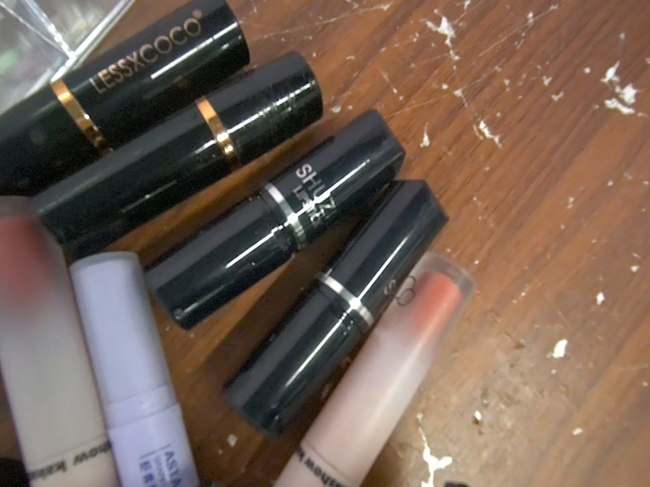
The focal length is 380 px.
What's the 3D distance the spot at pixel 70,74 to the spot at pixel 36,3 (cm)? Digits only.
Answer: 3.6
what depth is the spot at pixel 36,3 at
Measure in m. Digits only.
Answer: 0.122
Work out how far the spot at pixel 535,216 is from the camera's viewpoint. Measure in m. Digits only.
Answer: 0.134
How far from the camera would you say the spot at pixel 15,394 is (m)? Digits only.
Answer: 0.092
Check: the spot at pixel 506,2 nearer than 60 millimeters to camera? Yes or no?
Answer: no
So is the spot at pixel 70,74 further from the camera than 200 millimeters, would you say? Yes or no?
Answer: no
